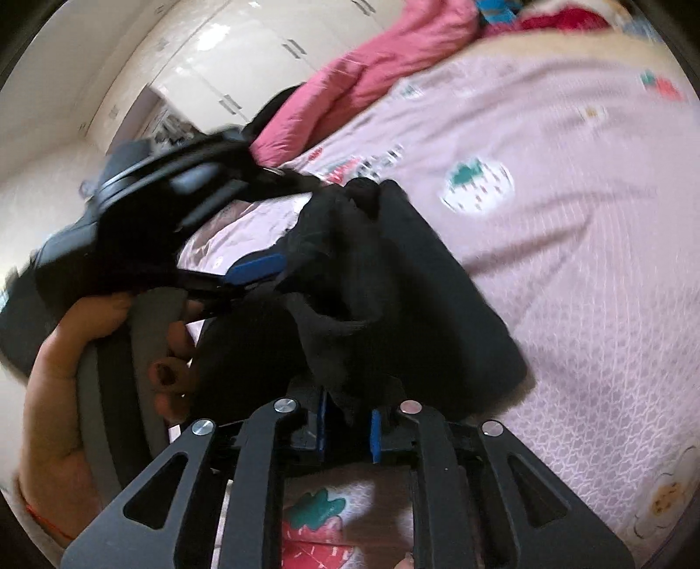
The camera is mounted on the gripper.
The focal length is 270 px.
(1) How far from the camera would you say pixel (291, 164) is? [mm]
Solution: Around 683 mm.
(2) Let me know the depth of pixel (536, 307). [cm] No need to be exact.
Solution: Around 10 cm.
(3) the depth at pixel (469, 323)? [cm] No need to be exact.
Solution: Around 11 cm.
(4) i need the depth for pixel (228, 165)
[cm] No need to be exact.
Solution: Around 11 cm.
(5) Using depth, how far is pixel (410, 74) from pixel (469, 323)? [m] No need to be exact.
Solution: Around 0.93 m.
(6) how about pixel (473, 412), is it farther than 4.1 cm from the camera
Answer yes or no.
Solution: Yes.
